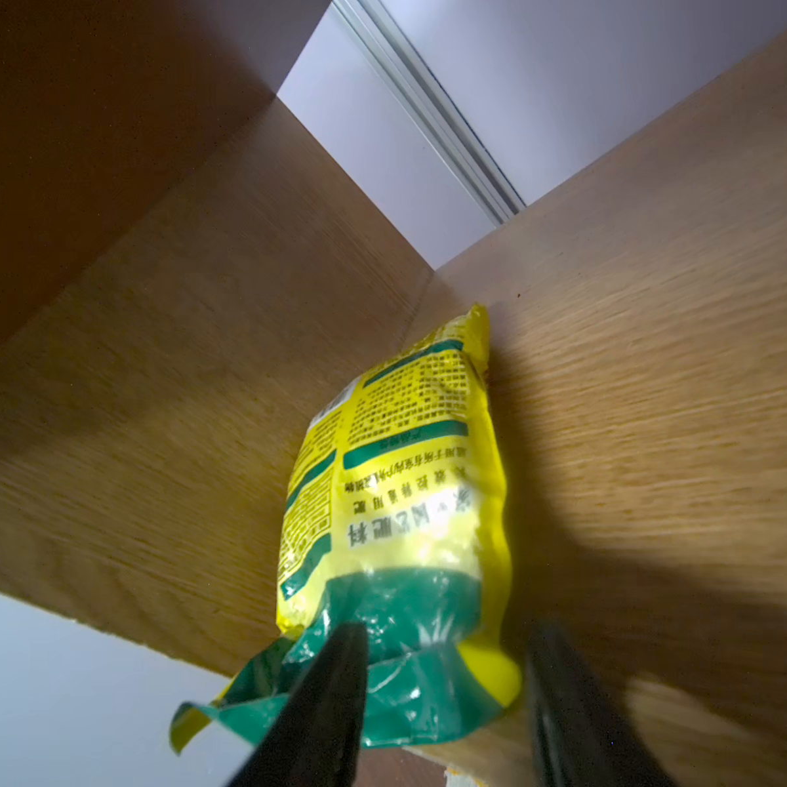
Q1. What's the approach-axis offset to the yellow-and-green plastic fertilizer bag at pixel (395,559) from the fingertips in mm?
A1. 32 millimeters

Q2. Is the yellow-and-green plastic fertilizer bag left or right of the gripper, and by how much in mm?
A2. 12 millimeters to the left

